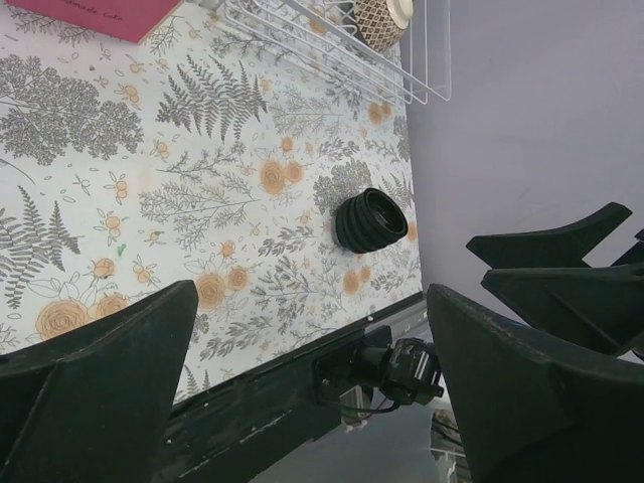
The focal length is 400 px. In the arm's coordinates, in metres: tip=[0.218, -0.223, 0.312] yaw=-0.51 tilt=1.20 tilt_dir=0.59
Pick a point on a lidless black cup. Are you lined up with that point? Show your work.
Lidless black cup: at (369, 220)
Going straight down, the gripper lands at: (58, 287)
Error right in the picture ≈ 0.369 m
Error up in the picture ≈ 0.096 m
Picture right, in the arm's axes = (cos(yaw), sin(yaw)) = (cos(-0.51), sin(-0.51)) = (0.873, -0.488)
Picture up, in the arm's axes = (-sin(yaw), cos(yaw)) = (0.488, 0.873)
Move = error right · picture right + error up · picture up = 0.369 · (0.873, -0.488) + 0.096 · (0.488, 0.873) = (0.369, -0.096) m
Target = tip + move = (0.218, -0.223) + (0.369, -0.096) = (0.587, -0.319) m
Distance to move = √(0.369² + (-0.096)²) = 0.381 m
Lined up (within 0.02 m)? 0.381 ≥ 0.02, so no
